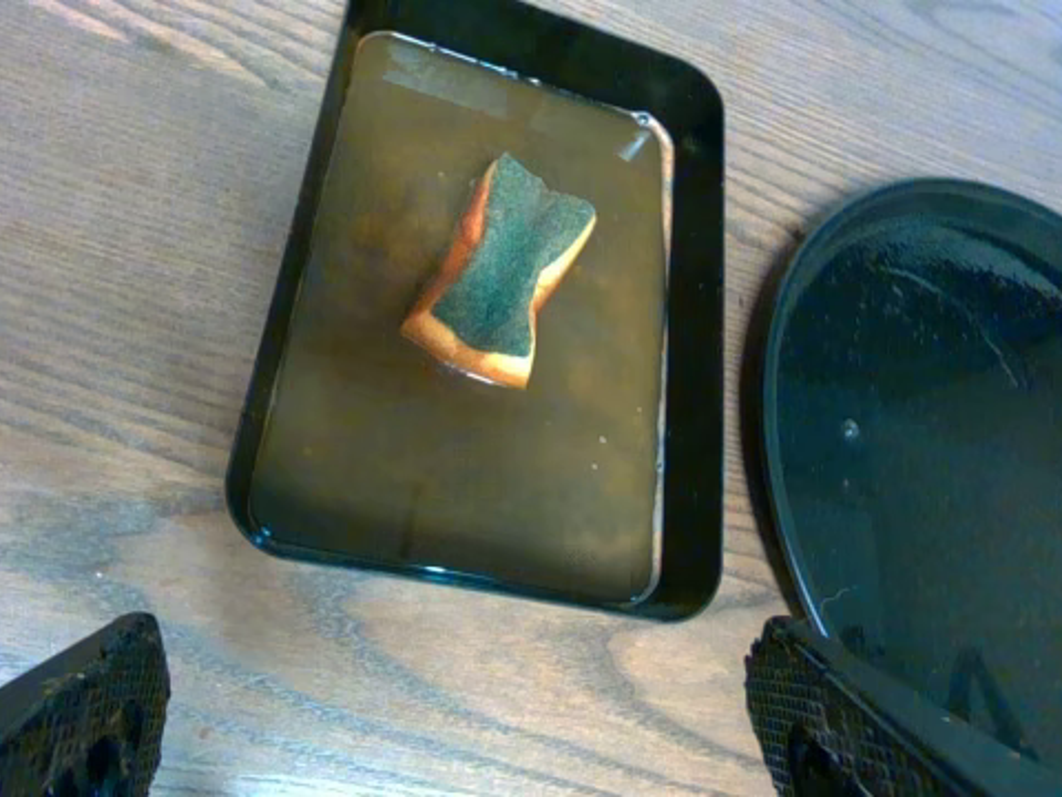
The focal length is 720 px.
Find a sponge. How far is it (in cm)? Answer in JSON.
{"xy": [525, 229], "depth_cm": 30.5}
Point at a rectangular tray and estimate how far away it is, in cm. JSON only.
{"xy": [494, 32], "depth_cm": 34.3}
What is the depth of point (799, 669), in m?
0.082
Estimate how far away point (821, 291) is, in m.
0.379
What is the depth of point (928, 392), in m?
0.383
